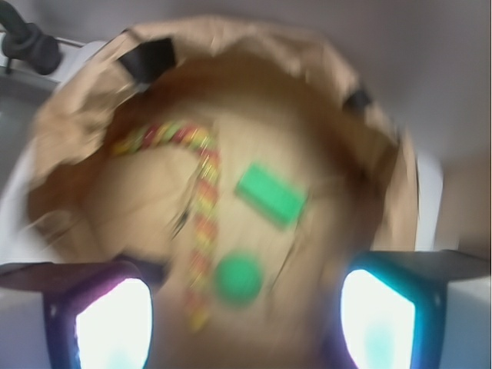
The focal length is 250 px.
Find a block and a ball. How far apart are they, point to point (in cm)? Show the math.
Block: at (269, 195), depth ≈ 23.3 cm
Ball: at (236, 280), depth ≈ 21.9 cm
Difference across the image ≈ 7.9 cm
Depth difference = 23.3 - 21.9 = 1.4 cm
Total distance = √(difference across the image² + depth difference²) = √(7.9² + 1.4²) = 8.0 cm
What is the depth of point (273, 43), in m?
0.179
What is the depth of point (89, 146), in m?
0.153
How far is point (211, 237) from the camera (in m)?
0.222
